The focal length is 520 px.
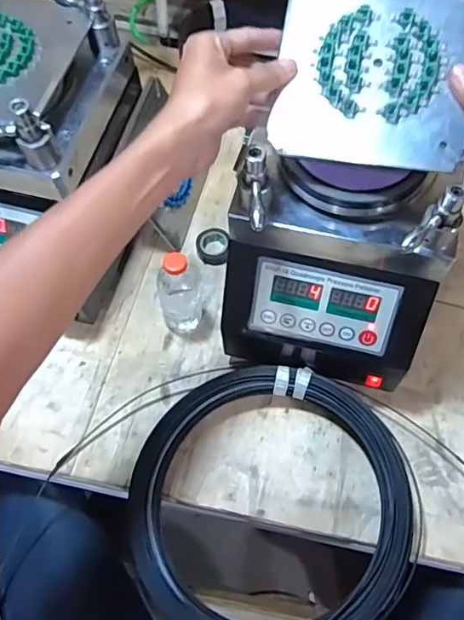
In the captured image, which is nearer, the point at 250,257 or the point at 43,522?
the point at 250,257

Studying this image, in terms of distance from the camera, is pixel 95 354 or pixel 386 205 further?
pixel 95 354

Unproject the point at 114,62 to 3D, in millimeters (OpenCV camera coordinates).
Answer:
(-132, -280, 614)

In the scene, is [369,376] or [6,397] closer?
[6,397]

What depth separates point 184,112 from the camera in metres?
0.40

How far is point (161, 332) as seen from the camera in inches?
28.06

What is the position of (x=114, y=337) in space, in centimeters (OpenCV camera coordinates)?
(-15.8, 3.8, 71.2)

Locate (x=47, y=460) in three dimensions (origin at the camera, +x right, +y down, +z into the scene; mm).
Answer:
(-226, 185, 649)

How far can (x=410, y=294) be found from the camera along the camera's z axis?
52.1cm

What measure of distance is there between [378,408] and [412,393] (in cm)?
5.1

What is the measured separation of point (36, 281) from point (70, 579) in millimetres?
465

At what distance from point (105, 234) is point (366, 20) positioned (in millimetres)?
292

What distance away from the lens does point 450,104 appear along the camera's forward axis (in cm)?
42.9

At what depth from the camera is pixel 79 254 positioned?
37.1 centimetres

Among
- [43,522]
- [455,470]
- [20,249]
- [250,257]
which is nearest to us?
[20,249]

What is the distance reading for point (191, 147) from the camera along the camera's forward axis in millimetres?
409

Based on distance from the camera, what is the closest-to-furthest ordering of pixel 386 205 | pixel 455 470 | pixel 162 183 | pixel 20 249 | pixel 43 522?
1. pixel 20 249
2. pixel 162 183
3. pixel 386 205
4. pixel 455 470
5. pixel 43 522

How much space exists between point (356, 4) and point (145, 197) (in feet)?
0.84

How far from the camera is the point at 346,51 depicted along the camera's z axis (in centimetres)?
45.0

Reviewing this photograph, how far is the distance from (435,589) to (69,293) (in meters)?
0.55

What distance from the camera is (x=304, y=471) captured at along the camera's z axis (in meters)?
0.62

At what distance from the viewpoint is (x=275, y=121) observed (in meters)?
0.46

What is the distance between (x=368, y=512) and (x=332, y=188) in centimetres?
37.5
